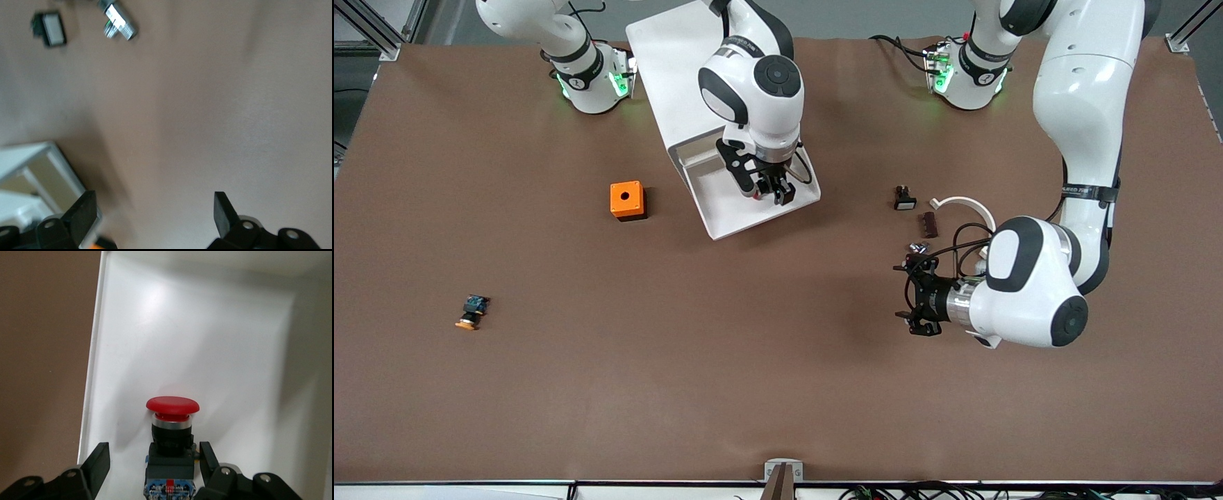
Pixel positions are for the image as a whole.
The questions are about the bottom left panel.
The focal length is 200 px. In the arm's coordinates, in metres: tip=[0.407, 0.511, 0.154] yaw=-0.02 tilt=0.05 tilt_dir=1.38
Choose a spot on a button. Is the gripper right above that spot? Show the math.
Button: at (171, 448)
Going straight down, the gripper lands at: (154, 449)
Offset right in the picture: about 0.014 m
Offset up in the picture: about 0.011 m
Picture right, in the arm's axes = (cos(yaw), sin(yaw)) = (cos(-0.02), sin(-0.02)) = (1.000, -0.020)
Picture up, in the arm's axes = (-sin(yaw), cos(yaw)) = (0.020, 1.000)
Move = offset right * picture right + offset up * picture up = 0.014 * (1.000, -0.020) + 0.011 * (0.020, 1.000) = (0.014, 0.011) m
Target = tip + move = (0.407, 0.511) + (0.014, 0.011) = (0.421, 0.522) m
Length of the move = sqrt(0.014^2 + 0.011^2) = 0.018 m
Lined up (within 0.02 m)? 0.018 < 0.02, so yes
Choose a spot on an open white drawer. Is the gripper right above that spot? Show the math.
Open white drawer: at (218, 345)
Going straight down, the gripper lands at: (154, 449)
Offset right in the picture: about 0.054 m
Offset up in the picture: about 0.084 m
Picture right, in the arm's axes = (cos(yaw), sin(yaw)) = (cos(-0.02), sin(-0.02)) = (1.000, -0.020)
Picture up, in the arm's axes = (-sin(yaw), cos(yaw)) = (0.020, 1.000)
Move = offset right * picture right + offset up * picture up = 0.054 * (1.000, -0.020) + 0.084 * (0.020, 1.000) = (0.056, 0.083) m
Target = tip + move = (0.407, 0.511) + (0.056, 0.083) = (0.463, 0.594) m
Length of the move = sqrt(0.056^2 + 0.083^2) = 0.100 m
Lined up (within 0.02 m)? 0.100 >= 0.02, so no
